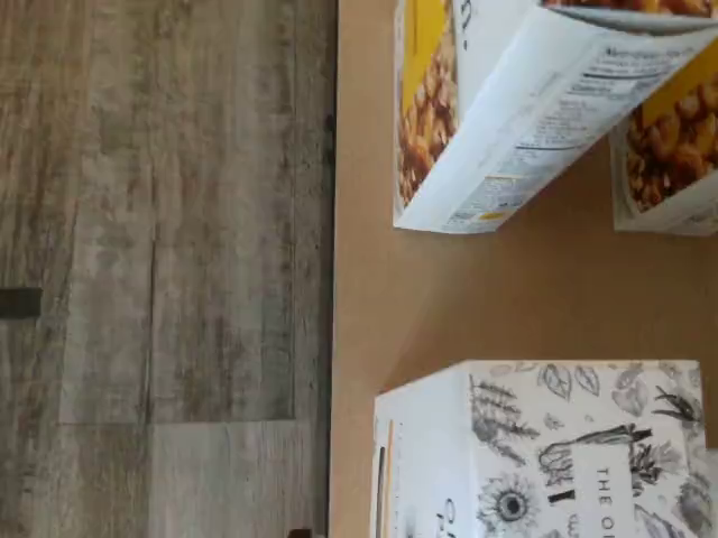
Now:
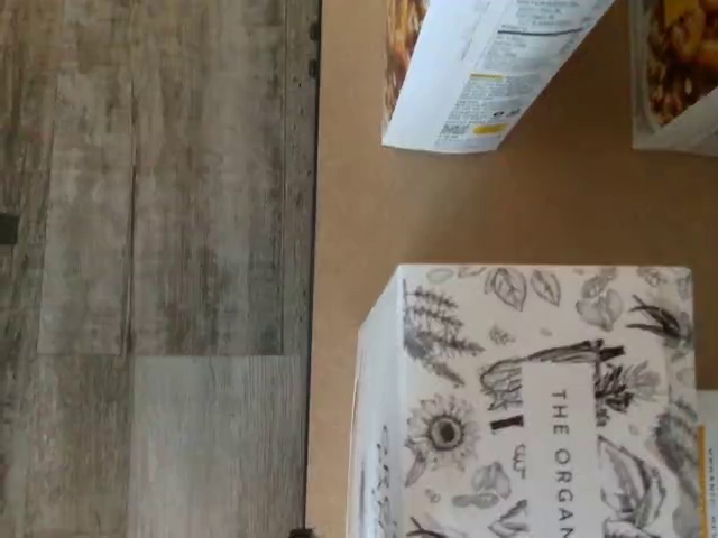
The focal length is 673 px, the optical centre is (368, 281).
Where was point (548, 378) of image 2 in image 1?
[593, 457]
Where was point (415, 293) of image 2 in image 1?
[480, 385]
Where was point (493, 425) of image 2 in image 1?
[550, 498]
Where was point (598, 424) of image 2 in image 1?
[634, 495]
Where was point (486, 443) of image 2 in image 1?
[545, 514]
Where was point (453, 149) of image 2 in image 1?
[458, 231]
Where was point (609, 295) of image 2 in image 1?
[638, 386]
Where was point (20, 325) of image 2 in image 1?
[42, 395]
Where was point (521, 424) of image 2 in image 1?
[573, 497]
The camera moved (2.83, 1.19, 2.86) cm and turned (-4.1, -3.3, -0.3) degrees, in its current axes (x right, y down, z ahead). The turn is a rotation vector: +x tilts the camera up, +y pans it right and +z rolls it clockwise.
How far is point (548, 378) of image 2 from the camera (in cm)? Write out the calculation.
Match in image 1: (593, 457)
Lens distortion: small
Corrected for the turn = (593, 457) rotated by (4.1, 3.3, 0.3) degrees = (632, 411)
Parallax in x = 632 - 548 = 84 px
Pixels from centre = 632 - 368 = 264 px
Depth = (focal length * move right - pixels from centre * move ahead) / parallax = (673 * 2.83 - 264 * 2.86) / 84 = (1904.59 - 755.04) / 84 = 1149.55 / 84 = 13.7 cm
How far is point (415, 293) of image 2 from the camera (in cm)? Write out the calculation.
Match in image 1: (480, 385)
Lens distortion: small
Corrected for the turn = (480, 385) rotated by (4.1, 3.3, 0.3) degrees = (519, 338)
Parallax in x = 519 - 415 = 104 px
Pixels from centre = 519 - 368 = 151 px
Depth = (focal length * move right - pixels from centre * move ahead) / parallax = (673 * 2.83 - 151 * 2.86) / 104 = (1904.59 - 431.86) / 104 = 1472.73 / 104 = 14.2 cm
